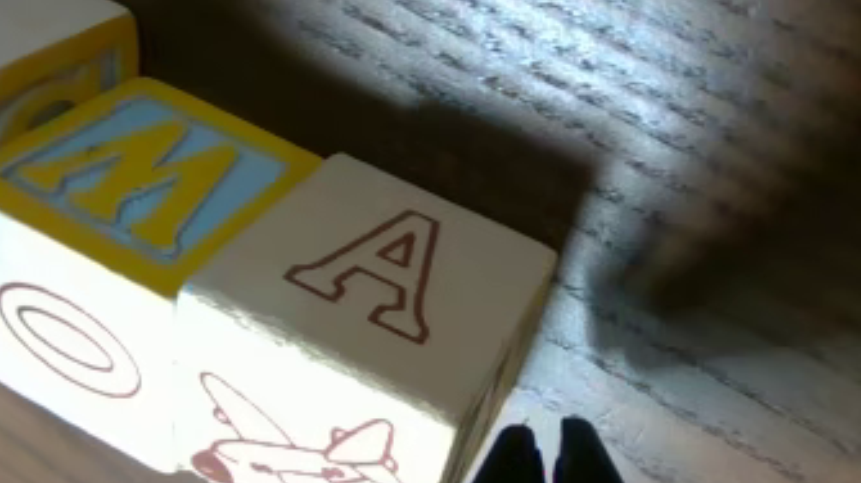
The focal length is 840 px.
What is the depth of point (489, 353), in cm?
8.2
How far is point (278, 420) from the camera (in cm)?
8.2
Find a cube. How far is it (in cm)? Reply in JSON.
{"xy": [106, 204], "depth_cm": 8.7}
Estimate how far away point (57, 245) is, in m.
0.082
